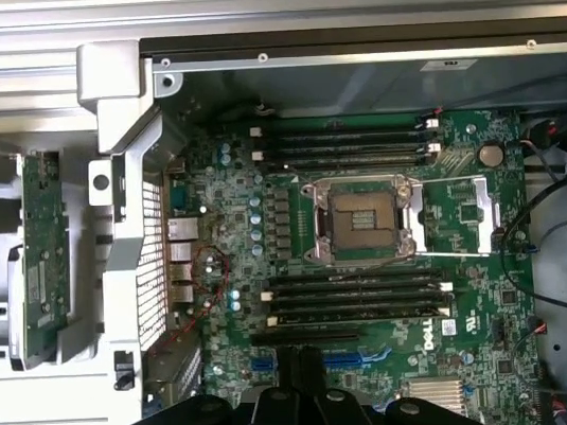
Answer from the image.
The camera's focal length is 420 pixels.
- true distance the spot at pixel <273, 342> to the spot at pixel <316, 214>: 114 mm
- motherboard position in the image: <454, 293>
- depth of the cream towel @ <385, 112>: no cream towel visible
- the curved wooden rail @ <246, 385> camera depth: not visible
